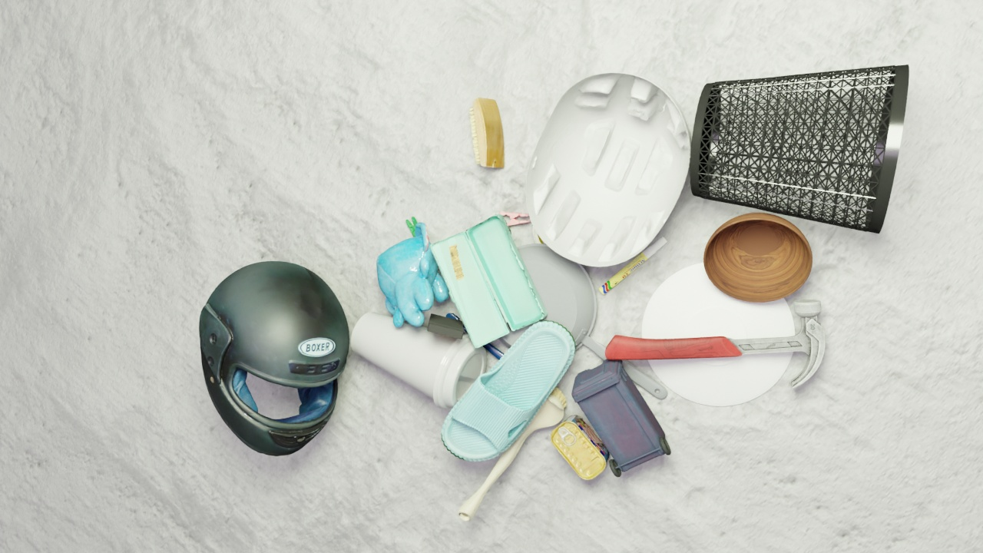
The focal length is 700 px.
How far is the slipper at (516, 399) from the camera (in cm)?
111.8
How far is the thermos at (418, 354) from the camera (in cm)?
121.8
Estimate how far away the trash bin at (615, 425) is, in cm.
110.8
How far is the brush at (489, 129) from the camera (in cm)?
118.6
